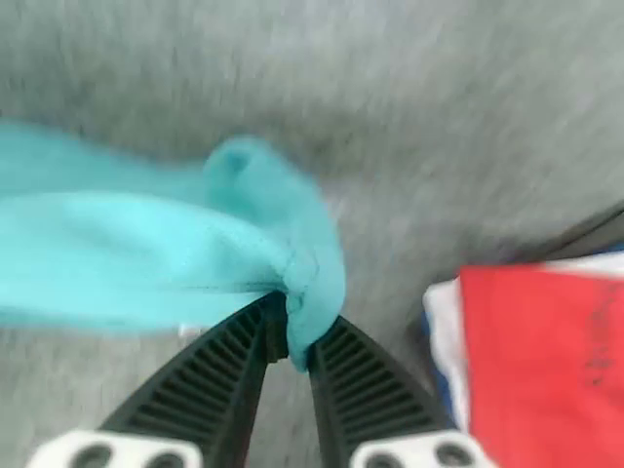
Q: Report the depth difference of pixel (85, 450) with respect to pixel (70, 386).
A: -20.1 cm.
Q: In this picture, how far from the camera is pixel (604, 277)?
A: 26.4 cm.
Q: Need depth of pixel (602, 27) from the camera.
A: 29.4 cm.
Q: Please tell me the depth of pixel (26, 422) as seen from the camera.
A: 27.0 cm.
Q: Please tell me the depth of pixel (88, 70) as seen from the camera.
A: 26.2 cm.
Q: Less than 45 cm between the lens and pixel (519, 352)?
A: Yes.
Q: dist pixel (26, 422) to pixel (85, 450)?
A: 25.9 cm.
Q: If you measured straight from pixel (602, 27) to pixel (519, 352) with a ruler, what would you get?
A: 22.4 cm.
